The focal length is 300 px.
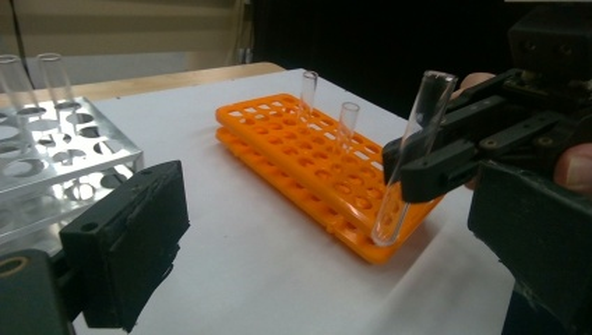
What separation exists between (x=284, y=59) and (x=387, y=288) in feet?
4.673

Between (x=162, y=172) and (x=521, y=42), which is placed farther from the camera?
(x=521, y=42)

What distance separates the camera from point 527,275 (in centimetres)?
7.4

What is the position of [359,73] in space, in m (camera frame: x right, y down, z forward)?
(0.269, -0.399, 1.280)

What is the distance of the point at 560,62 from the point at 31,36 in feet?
5.439

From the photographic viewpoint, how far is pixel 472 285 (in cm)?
27.8

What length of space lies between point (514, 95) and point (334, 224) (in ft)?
0.534

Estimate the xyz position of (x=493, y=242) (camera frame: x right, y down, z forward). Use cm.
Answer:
(5.5, 2.1, 8.4)

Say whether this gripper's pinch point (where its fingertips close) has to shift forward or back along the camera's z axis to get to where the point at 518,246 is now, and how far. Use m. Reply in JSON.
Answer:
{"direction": "back", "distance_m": 0.037}

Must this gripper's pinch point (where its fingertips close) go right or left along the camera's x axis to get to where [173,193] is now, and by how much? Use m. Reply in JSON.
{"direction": "left", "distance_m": 0.042}

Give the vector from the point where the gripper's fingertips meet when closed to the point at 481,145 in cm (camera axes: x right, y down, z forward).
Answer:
(8.4, -1.8, 3.8)

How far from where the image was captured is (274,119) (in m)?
0.355

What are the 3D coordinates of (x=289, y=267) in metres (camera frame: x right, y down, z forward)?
(-0.005, 0.083, 0.253)

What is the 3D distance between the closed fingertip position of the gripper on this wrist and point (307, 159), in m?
0.188

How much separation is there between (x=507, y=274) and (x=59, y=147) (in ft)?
1.309

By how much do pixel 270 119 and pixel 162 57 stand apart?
1584mm

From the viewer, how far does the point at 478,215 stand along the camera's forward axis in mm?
90

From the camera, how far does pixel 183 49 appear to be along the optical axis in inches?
65.85

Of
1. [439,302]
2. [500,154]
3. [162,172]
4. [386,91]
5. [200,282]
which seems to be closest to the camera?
[162,172]

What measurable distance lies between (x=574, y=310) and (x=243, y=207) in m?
0.259

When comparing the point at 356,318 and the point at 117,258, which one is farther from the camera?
the point at 356,318

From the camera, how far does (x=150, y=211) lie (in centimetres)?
7.1

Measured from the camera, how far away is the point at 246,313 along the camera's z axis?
0.702ft

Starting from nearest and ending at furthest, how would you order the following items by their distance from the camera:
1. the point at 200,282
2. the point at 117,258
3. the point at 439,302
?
the point at 117,258, the point at 200,282, the point at 439,302

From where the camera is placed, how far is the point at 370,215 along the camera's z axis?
0.249 m

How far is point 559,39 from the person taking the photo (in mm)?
148

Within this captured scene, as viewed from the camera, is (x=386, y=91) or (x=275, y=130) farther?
(x=386, y=91)
